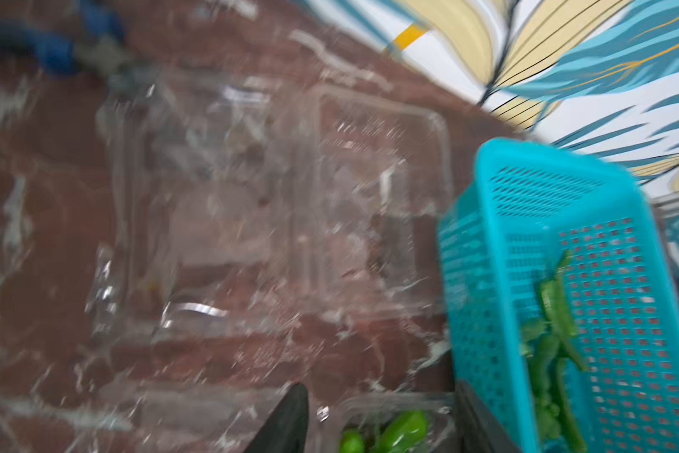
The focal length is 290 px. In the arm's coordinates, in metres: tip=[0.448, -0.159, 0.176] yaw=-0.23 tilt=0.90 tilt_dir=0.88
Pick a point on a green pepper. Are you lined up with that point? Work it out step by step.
Green pepper: pixel (572, 434)
Going straight down, the gripper lands at: (283, 354)
Offset right in the picture ≈ 0.300 m
Offset up in the picture ≈ -0.083 m
Picture right, in the arm's axes = (cos(yaw), sin(yaw)) = (cos(-0.23), sin(-0.23)) = (0.974, -0.228)
Picture up, in the arm's axes = (-sin(yaw), cos(yaw)) = (0.228, 0.974)
Move = offset right × picture right + offset up × picture up = 0.300 × (0.974, -0.228) + (-0.083) × (0.228, 0.974) = (0.273, -0.149) m
Target = tip + move = (0.448, -0.159) + (0.273, -0.149) = (0.721, -0.308) m
Distance to move = √(0.273² + (-0.149)²) = 0.311 m
Lined up (within 0.02 m)? 0.311 ≥ 0.02, so no
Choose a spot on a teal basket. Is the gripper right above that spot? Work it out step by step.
Teal basket: pixel (546, 201)
Going straight down, the gripper lands at: (283, 354)
Offset right in the picture ≈ 0.281 m
Offset up in the picture ≈ 0.154 m
Picture right, in the arm's axes = (cos(yaw), sin(yaw)) = (cos(-0.23), sin(-0.23)) = (0.974, -0.228)
Picture up, in the arm's axes = (-sin(yaw), cos(yaw)) = (0.228, 0.974)
Move = offset right × picture right + offset up × picture up = 0.281 × (0.974, -0.228) + 0.154 × (0.228, 0.974) = (0.309, 0.086) m
Target = tip + move = (0.448, -0.159) + (0.309, 0.086) = (0.757, -0.073) m
Distance to move = √(0.309² + 0.086²) = 0.321 m
Lined up (within 0.02 m)? 0.321 ≥ 0.02, so no
